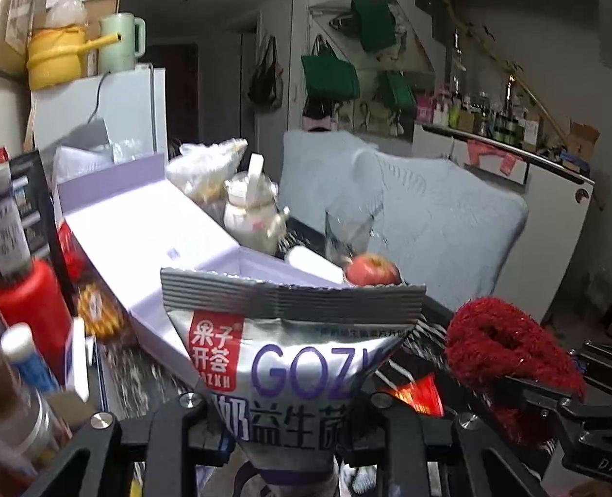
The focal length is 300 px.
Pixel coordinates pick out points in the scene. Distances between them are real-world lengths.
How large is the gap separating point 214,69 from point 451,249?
3577 mm

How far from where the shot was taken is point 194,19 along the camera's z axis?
2284 mm

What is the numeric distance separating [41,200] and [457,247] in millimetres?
759

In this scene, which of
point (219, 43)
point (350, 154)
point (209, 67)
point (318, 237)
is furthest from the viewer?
point (209, 67)

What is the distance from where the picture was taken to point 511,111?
1.43 meters

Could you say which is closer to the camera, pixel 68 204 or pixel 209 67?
pixel 68 204

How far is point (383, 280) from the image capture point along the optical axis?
0.40 m

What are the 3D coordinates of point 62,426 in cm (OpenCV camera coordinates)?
(-20.1, 14.7, 15.2)

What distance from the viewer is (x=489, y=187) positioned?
0.58 m

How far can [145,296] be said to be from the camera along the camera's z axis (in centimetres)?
34.7

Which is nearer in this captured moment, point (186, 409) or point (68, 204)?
point (186, 409)

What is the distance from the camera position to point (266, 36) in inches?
80.72

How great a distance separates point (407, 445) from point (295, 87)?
221.1 centimetres

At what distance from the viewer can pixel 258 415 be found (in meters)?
0.06

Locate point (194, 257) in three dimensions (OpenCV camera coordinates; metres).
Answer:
(-0.168, 0.013, 0.428)

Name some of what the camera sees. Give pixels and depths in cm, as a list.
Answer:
- white teapot (255,220): 49.7 cm
- red cloth (507,356): 12.8 cm
- red canister (29,307): 19.2 cm

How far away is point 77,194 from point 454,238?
734 mm

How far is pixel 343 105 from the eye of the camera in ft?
6.93
